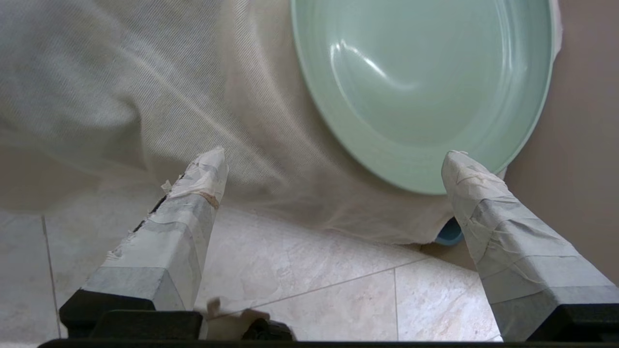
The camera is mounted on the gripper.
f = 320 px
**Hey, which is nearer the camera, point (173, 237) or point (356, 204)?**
point (173, 237)

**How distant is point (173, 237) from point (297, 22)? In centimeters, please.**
around 11.2cm

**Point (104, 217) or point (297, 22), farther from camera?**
point (104, 217)

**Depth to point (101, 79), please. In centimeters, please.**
around 14.2cm

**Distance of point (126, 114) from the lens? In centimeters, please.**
around 15.2cm

